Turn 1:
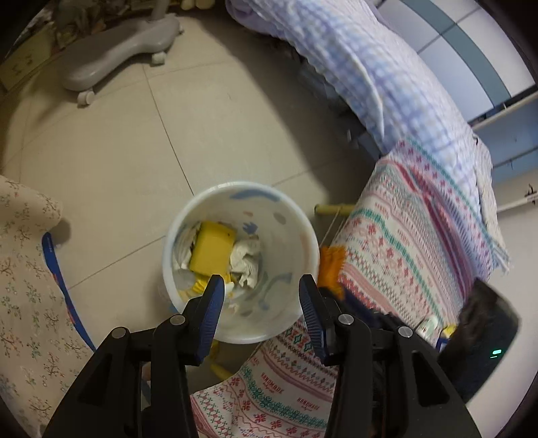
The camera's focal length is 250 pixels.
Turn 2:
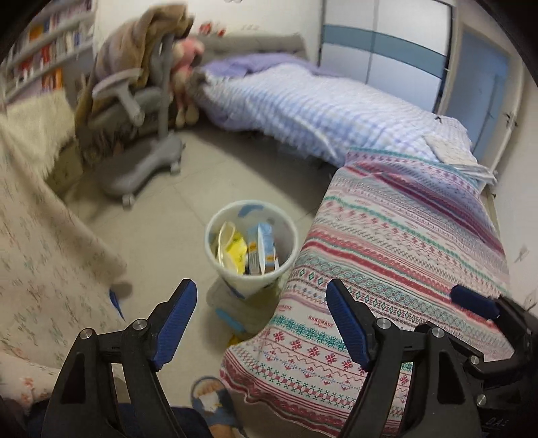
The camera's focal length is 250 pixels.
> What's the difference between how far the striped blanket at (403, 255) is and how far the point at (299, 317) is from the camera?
6 centimeters
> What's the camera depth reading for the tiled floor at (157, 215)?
85 centimeters
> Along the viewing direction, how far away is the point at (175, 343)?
7 centimeters
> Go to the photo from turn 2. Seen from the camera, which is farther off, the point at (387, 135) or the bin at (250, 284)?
The point at (387, 135)
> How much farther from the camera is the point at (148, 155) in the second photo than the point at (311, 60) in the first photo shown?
49 centimeters
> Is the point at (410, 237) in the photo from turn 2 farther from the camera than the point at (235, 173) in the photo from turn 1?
No
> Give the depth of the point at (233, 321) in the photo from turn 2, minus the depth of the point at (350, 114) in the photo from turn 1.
-34 centimeters
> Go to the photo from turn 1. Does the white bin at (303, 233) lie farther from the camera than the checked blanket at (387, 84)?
No
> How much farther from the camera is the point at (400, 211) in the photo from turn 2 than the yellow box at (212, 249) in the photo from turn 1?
11 centimeters
